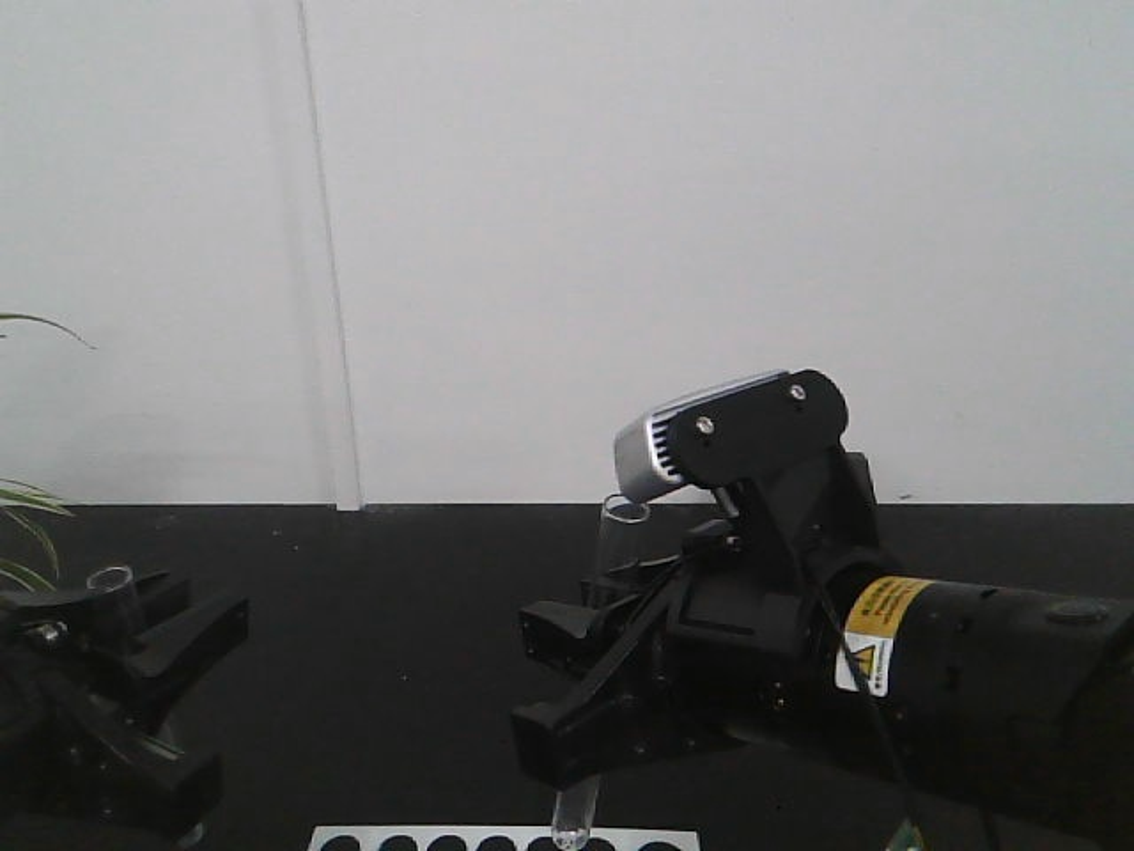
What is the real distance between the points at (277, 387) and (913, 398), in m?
0.697
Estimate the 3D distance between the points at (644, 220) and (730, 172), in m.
0.095
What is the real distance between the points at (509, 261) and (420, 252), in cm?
9.0
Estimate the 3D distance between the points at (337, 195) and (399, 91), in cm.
11.8
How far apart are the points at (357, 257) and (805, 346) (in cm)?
47.5
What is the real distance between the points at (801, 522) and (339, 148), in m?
0.712
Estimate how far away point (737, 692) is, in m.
0.264
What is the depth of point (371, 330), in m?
0.919
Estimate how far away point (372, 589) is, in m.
0.876
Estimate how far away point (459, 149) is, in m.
0.841
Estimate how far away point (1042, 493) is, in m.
0.997
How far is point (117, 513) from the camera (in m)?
1.005
